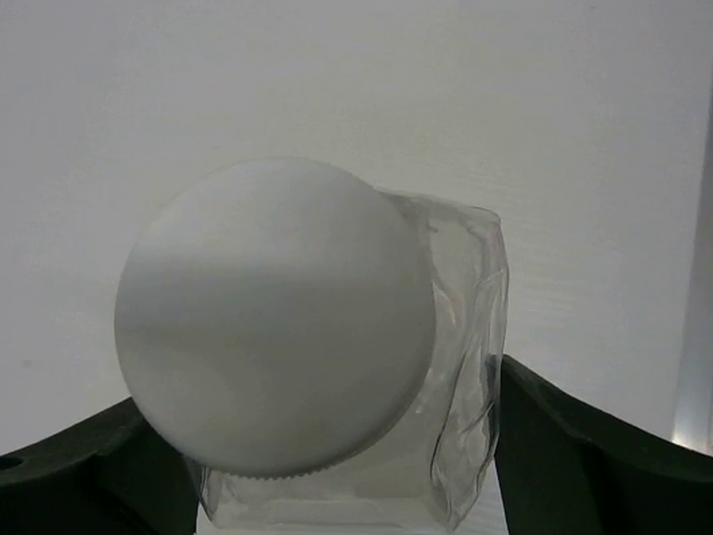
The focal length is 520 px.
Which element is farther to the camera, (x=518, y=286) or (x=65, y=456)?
(x=518, y=286)

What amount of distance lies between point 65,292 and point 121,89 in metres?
0.14

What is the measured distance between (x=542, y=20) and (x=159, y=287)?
1.050 ft

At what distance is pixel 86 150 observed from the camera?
0.35 m

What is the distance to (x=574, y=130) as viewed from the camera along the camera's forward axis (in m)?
0.31

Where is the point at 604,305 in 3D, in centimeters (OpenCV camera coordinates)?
(13.5, 2.1, 28.2)

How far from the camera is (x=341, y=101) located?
1.081 ft

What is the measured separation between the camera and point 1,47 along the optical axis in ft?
1.23

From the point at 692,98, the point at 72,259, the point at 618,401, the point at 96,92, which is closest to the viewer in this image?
the point at 618,401

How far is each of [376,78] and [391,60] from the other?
0.01 metres

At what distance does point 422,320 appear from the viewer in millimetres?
81

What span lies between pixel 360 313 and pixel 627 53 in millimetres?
312

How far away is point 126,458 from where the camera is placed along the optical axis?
0.284 feet

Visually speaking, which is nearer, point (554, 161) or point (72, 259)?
point (554, 161)

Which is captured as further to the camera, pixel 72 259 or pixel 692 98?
pixel 72 259

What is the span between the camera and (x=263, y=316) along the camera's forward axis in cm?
8.1

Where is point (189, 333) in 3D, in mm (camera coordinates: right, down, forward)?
(-26, 10, 81)

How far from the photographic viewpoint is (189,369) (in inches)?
3.13

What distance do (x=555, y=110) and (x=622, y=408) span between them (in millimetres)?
173

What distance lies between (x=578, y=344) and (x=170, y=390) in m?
0.25

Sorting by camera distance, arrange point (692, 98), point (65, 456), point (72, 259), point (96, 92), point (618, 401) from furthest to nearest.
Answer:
point (96, 92) → point (72, 259) → point (692, 98) → point (618, 401) → point (65, 456)

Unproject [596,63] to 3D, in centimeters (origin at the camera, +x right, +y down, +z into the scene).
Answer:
(14.3, -12.2, 31.3)

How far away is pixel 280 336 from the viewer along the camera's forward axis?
80 millimetres
